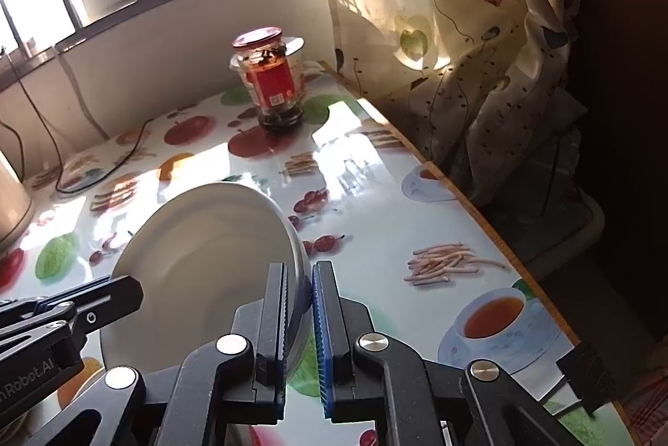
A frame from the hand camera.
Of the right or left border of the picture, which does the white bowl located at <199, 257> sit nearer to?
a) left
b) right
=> a)
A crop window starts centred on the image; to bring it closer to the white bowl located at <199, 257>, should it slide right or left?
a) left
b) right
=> a)
